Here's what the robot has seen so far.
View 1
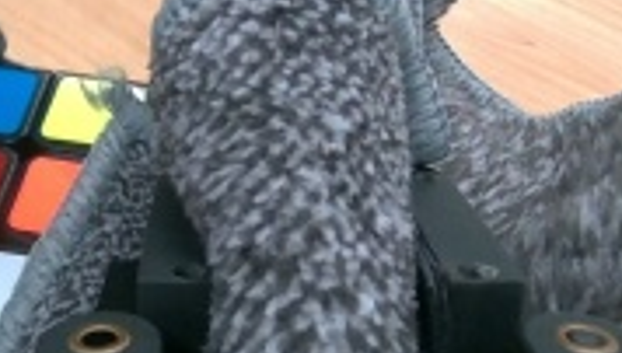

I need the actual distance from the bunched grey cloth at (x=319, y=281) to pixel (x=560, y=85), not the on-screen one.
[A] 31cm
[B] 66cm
A

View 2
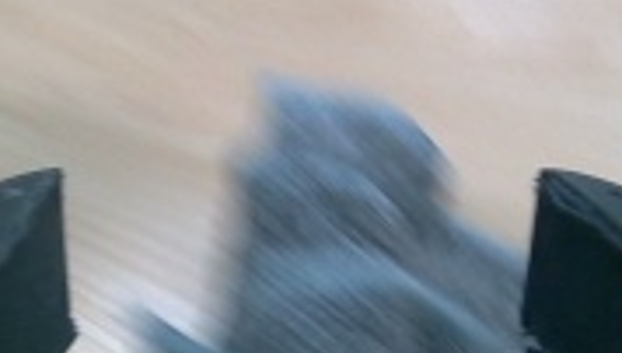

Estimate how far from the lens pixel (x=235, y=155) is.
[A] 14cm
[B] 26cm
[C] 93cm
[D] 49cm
B

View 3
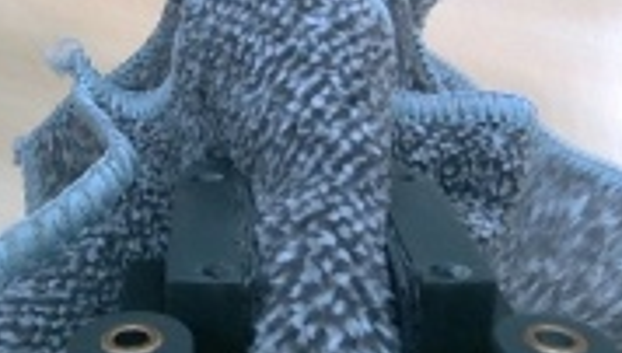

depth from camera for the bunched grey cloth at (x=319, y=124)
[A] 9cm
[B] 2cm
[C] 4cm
A

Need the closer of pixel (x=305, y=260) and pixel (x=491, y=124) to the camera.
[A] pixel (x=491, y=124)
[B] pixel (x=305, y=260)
B

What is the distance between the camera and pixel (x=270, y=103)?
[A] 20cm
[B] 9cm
B

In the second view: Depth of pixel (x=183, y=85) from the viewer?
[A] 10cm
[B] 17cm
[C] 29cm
C

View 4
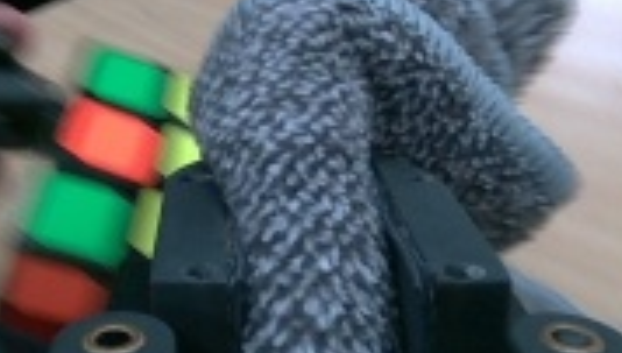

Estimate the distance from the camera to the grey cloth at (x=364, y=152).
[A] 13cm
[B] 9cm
B

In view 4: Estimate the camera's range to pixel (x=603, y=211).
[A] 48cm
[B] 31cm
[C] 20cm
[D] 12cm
B

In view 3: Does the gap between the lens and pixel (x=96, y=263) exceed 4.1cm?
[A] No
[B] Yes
B

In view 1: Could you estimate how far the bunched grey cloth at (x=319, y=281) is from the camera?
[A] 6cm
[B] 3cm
A

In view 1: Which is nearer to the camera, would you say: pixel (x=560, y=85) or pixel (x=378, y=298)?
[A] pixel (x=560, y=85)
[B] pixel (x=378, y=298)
B

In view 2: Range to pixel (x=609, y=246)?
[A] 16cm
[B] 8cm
B

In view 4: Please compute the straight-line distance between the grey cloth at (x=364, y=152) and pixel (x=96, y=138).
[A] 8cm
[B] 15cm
A

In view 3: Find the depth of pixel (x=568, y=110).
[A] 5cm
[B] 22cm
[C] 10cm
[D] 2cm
B

